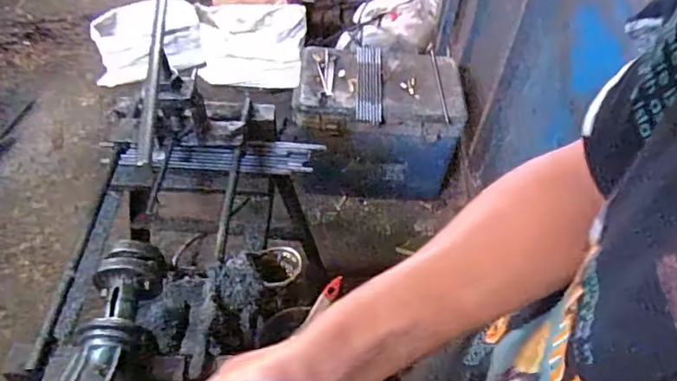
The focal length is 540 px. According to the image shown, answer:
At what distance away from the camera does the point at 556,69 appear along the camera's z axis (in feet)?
4.295

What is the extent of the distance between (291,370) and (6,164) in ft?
6.028

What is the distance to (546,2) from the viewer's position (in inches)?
49.58

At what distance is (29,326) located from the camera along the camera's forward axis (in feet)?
4.965

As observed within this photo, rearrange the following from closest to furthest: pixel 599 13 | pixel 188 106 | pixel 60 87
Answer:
pixel 188 106
pixel 599 13
pixel 60 87

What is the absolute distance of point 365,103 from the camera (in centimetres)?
155.1

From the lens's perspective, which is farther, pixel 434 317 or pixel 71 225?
pixel 71 225

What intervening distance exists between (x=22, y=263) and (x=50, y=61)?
3.249ft

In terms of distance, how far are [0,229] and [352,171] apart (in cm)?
110.1

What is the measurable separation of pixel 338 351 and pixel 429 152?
4.434ft

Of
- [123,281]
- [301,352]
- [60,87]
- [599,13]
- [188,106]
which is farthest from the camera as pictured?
[60,87]

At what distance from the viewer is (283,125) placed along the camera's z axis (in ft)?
6.331

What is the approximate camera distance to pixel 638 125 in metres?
0.305

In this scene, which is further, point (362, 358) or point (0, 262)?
point (0, 262)

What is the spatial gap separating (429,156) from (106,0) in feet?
6.092

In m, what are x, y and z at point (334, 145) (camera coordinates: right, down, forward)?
(-0.011, -0.132, 1.564)

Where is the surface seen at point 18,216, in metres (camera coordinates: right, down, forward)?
(-1.015, 0.084, 1.711)

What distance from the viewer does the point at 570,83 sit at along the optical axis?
1.311 m

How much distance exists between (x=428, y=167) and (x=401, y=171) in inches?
3.52

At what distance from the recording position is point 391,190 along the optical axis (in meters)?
1.768

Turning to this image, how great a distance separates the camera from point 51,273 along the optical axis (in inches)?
62.85

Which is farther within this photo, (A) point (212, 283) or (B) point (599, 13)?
(B) point (599, 13)

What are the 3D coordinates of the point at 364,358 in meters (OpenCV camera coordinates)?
(0.016, 0.106, 0.341)
